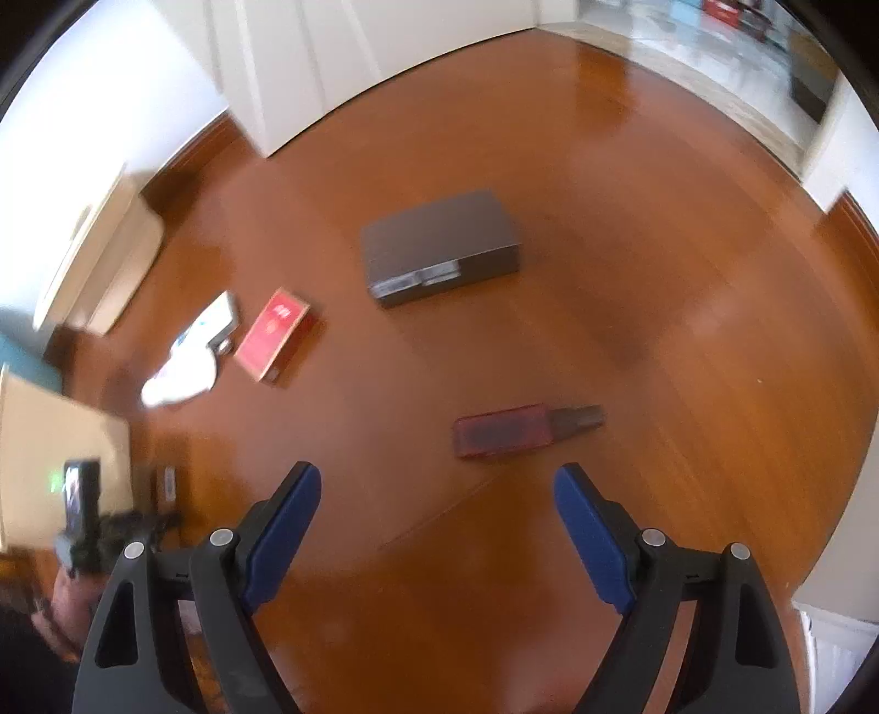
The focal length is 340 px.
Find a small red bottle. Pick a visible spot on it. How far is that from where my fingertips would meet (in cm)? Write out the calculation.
Where the fingertips would meet: pixel (440, 471), depth ≈ 12.9 cm
Small red bottle: pixel (522, 429), depth ≈ 23.5 cm
Forward = object depth - fingertip depth = 23.5 - 12.9 = 10.6 cm
Right of the fingertips ≈ 6.0 cm
Down from the fingertips ≈ 0.0 cm
Distance = √(forward² + right² + down²) = √(10.6² + 6.0² + 0.0²) = 12.2 cm
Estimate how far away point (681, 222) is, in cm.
27.4
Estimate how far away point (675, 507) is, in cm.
20.9
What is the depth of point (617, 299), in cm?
26.7
